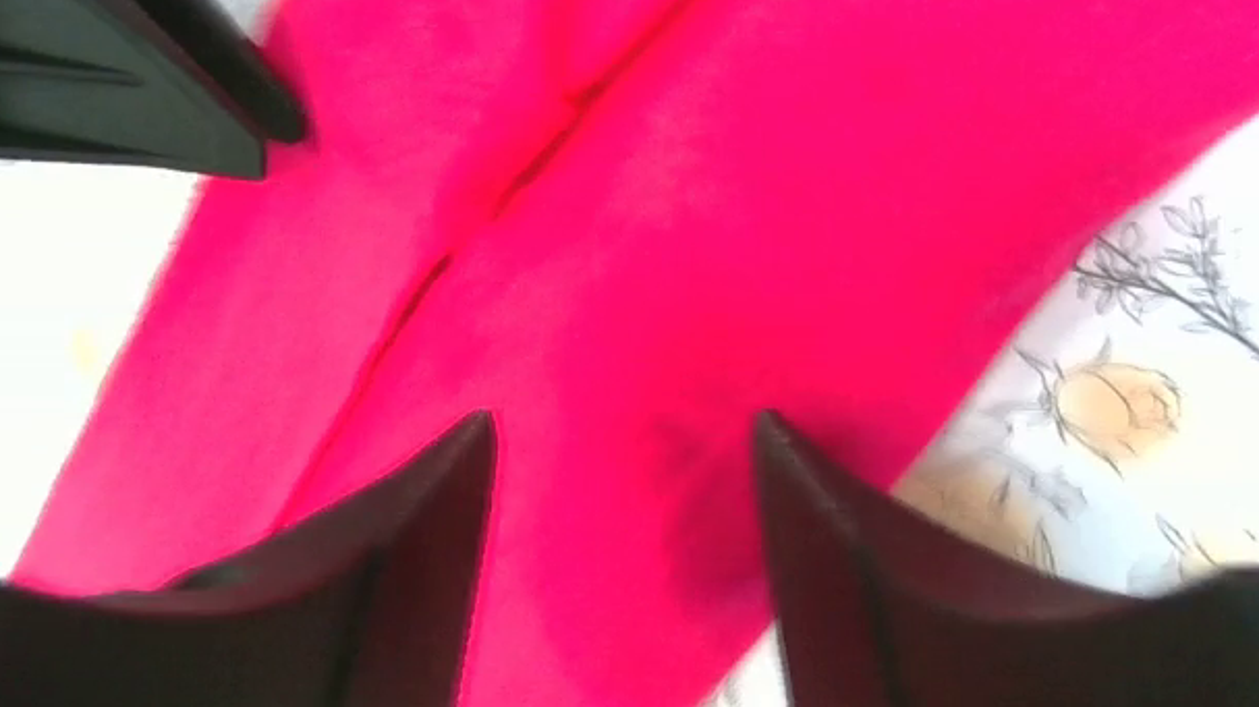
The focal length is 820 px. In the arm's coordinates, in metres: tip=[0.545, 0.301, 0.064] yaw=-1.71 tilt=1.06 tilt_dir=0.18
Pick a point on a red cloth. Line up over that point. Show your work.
Red cloth: pixel (722, 117)
Going straight down, the gripper lands at: (706, 424)
Error right in the picture ≈ 0.008 m
Error up in the picture ≈ 0.067 m
Picture right, in the arm's axes = (cos(yaw), sin(yaw)) = (cos(-1.71), sin(-1.71)) = (-0.139, -0.990)
Picture up, in the arm's axes = (-sin(yaw), cos(yaw)) = (0.990, -0.139)
Move = error right × picture right + error up × picture up = 0.008 × (-0.139, -0.990) + 0.067 × (0.990, -0.139) = (0.065, -0.017) m
New position = tip + move = (0.545, 0.301) + (0.065, -0.017) = (0.610, 0.284) m
Distance to move = √(0.065² + (-0.017)²) = 0.067 m
Lined up already (within 0.02 m)? 0.067 ≥ 0.02, so no
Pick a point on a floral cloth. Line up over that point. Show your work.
Floral cloth: pixel (1118, 457)
Going straight down, the gripper lands at: (706, 424)
Error right in the picture ≈ 0.078 m
Error up in the picture ≈ -0.005 m
Picture right, in the arm's axes = (cos(yaw), sin(yaw)) = (cos(-1.71), sin(-1.71)) = (-0.139, -0.990)
Picture up, in the arm's axes = (-sin(yaw), cos(yaw)) = (0.990, -0.139)
Move = error right × picture right + error up × picture up = 0.078 × (-0.139, -0.990) + (-0.005) × (0.990, -0.139) = (-0.016, -0.077) m
New position = tip + move = (0.545, 0.301) + (-0.016, -0.077) = (0.529, 0.224) m
Distance to move = √((-0.016)² + (-0.077)²) = 0.079 m
Lined up already (within 0.02 m)? 0.079 ≥ 0.02, so no
